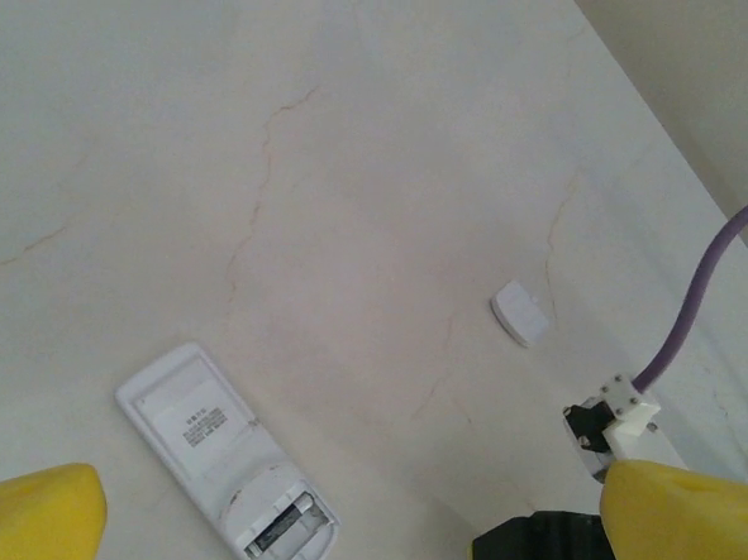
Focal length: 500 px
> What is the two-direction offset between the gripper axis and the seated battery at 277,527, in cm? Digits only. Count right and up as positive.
[-3.9, -15.6]
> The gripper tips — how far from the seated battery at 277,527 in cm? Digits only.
20.2
